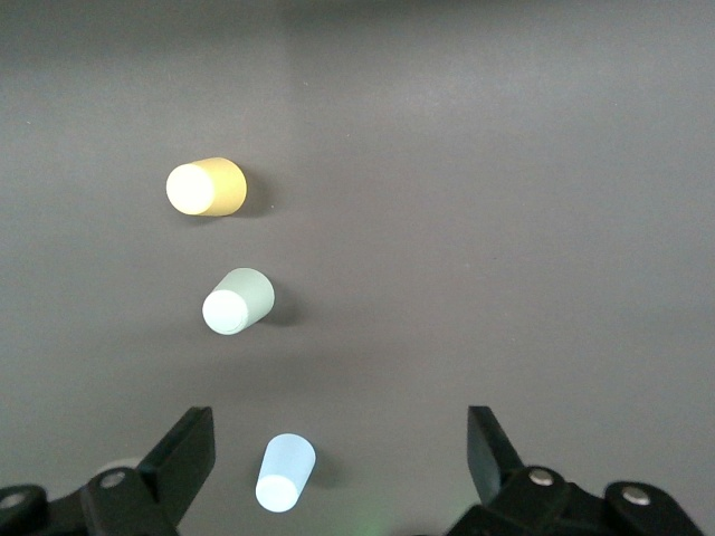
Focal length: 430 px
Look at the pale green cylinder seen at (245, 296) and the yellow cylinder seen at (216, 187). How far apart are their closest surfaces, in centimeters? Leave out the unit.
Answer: 8
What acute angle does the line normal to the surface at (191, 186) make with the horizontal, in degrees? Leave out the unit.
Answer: 89
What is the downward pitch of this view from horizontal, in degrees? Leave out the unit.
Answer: 77
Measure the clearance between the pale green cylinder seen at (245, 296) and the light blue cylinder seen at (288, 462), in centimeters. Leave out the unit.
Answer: 20
